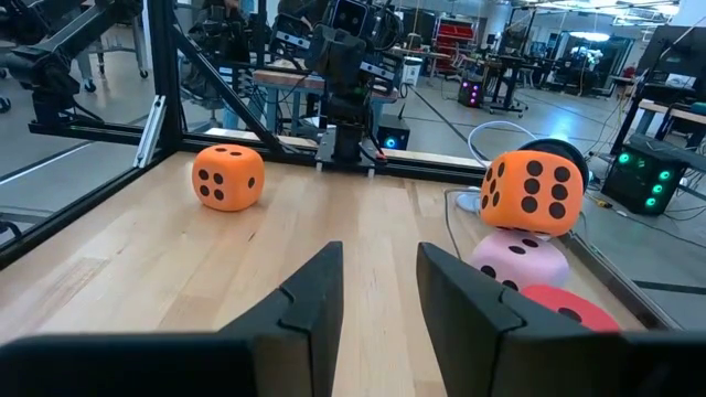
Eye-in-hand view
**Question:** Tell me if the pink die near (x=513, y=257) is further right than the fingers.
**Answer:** Yes

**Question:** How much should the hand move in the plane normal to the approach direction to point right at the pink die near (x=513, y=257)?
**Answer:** 15.0cm to the right and 12.4cm down

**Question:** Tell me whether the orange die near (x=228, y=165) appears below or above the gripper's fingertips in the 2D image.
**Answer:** Above

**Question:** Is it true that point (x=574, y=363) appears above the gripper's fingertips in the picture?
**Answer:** No

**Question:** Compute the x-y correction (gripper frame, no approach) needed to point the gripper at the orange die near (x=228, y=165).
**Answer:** 18.2cm to the left and 7.9cm down

